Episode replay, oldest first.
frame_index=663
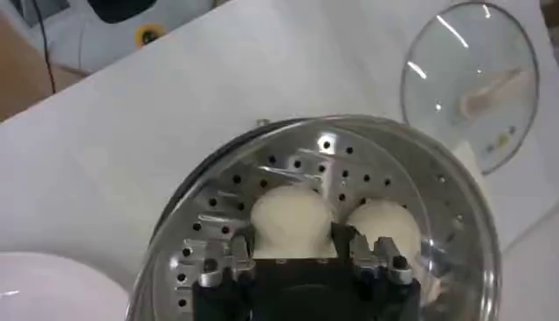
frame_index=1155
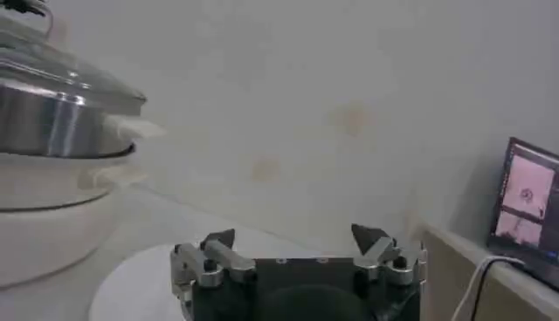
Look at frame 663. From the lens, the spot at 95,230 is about 350 millimeters away.
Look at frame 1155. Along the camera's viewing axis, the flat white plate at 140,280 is 346 millimeters out.
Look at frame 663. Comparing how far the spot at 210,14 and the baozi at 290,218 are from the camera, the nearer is the baozi at 290,218.
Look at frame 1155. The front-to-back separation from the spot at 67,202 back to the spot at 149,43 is 313 millimeters.
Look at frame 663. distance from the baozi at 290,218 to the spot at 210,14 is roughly 311 millimeters
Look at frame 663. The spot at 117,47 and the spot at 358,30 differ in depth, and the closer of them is the spot at 358,30.
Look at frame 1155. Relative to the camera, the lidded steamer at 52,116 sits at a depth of 258 millimeters.
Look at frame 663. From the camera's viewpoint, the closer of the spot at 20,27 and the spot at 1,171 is the spot at 1,171.
